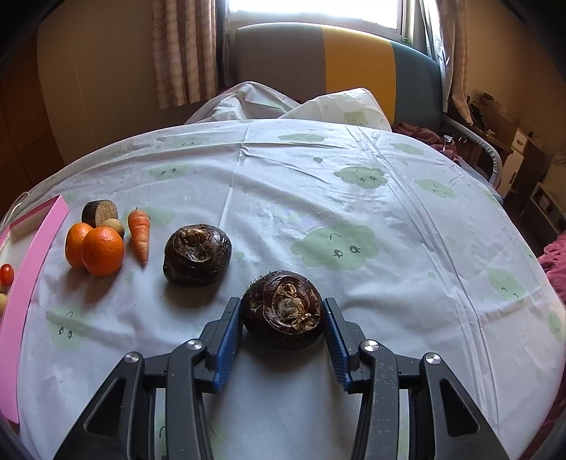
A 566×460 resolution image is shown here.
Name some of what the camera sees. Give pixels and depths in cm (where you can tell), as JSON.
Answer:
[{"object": "small pale fruit", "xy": [115, 226]}, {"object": "dark round taro", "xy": [283, 308], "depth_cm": 10.3}, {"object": "carrot", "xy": [139, 232], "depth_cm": 15.1}]

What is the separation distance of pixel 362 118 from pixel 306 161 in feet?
1.123

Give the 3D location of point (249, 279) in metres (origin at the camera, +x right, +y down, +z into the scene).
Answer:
(-0.021, 0.021, 0.138)

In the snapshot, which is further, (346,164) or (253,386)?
(346,164)

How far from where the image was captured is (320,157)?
0.830 feet

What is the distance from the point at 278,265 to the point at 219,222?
2.63 inches

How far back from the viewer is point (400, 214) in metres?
0.185

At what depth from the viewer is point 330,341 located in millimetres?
93

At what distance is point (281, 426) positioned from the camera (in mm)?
79

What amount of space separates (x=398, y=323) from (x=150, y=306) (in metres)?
0.159

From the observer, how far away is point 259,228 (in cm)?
17.1

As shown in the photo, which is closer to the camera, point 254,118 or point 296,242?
point 296,242

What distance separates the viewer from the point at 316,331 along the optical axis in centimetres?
10.1

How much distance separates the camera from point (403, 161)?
26.5cm

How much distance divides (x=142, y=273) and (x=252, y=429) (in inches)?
5.05

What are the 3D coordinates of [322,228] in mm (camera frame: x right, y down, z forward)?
(33, -15, 171)

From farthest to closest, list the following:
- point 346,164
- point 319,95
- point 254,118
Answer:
point 319,95
point 254,118
point 346,164

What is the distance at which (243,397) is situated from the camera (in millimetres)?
89
